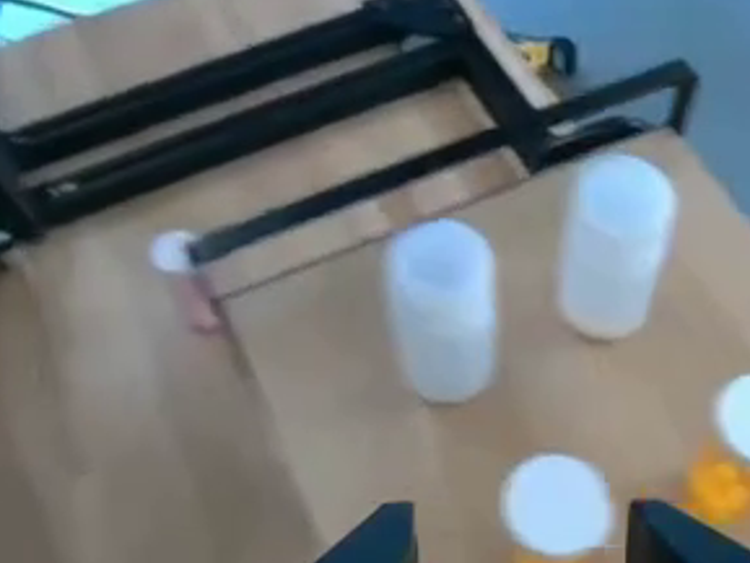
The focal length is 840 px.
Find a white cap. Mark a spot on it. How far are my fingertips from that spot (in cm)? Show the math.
Where the fingertips would meet: pixel (537, 533), depth ≈ 10.9 cm
White cap: pixel (556, 496), depth ≈ 21.1 cm
Forward = object depth - fingertip depth = 21.1 - 10.9 = 10.2 cm
Right of the fingertips ≈ 1.5 cm
Down from the fingertips ≈ 0.8 cm
Straight-line distance = √(forward² + right² + down²) = √(10.2² + 1.5² + 0.8²) = 10.3 cm
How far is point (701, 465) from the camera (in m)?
0.25
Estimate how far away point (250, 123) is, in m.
0.54
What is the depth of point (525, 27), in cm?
183.1
